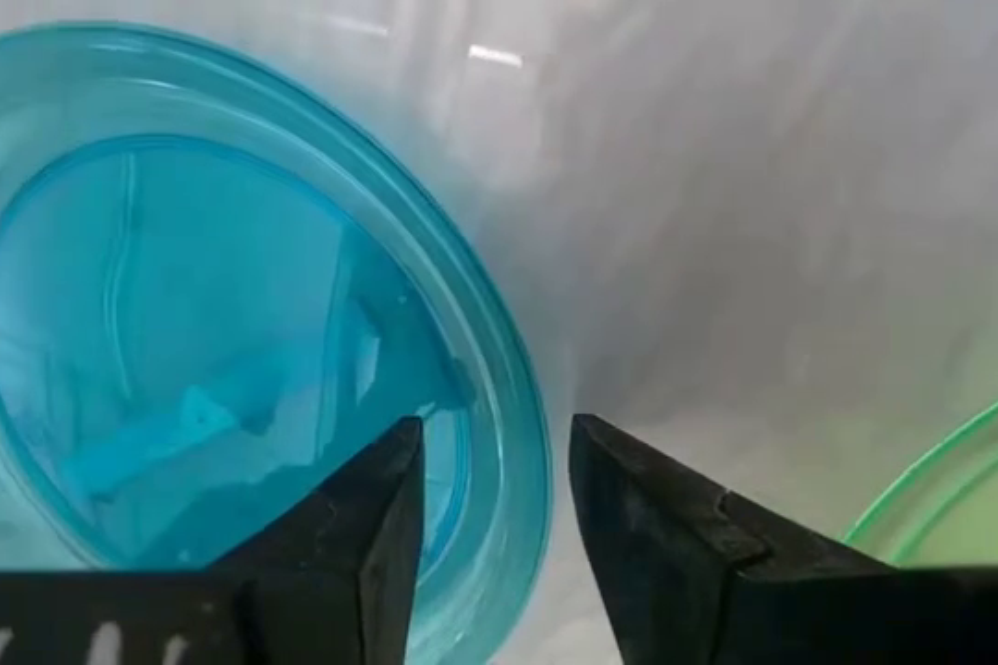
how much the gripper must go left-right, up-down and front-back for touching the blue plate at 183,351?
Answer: left by 68 mm, up by 7 mm, forward by 26 mm
